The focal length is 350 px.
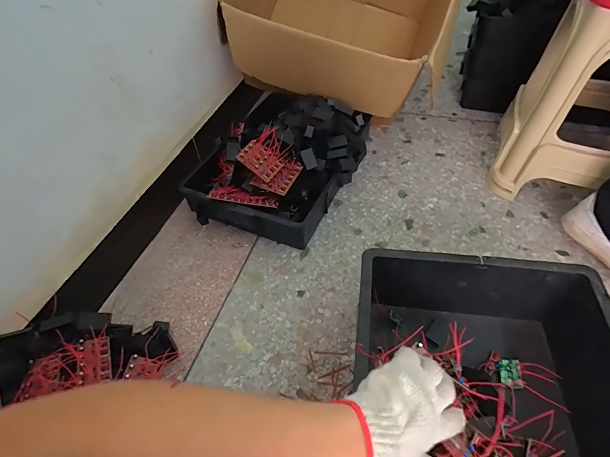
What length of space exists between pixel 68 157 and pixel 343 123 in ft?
1.991

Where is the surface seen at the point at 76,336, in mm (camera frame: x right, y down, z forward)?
(-382, 181, 579)

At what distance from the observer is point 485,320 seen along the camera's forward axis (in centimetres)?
65.5

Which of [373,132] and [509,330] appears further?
[373,132]

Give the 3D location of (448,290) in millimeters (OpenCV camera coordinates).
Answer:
(262, 114, 633)

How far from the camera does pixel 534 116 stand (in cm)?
78.2

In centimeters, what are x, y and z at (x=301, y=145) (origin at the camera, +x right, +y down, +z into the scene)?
(-0.9, -20.4, 84.7)

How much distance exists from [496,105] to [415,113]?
254 mm

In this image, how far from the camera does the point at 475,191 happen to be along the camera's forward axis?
3.029 ft

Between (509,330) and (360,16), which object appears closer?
(509,330)

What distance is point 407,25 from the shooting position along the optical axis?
1.219m

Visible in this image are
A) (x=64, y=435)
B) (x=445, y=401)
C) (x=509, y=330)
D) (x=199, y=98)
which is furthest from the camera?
(x=199, y=98)

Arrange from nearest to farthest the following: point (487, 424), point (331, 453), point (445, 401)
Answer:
point (331, 453), point (445, 401), point (487, 424)

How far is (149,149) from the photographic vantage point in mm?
814

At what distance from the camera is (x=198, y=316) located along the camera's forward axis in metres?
0.717

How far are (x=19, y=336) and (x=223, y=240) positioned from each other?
1.383ft

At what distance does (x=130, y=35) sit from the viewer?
2.405ft

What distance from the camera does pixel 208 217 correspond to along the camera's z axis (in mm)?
829

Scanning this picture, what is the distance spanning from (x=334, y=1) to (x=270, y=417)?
1.341 m

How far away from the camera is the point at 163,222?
887mm

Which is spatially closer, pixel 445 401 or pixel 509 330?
pixel 445 401

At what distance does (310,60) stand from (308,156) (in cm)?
27.1

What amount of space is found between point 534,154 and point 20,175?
1.001 meters
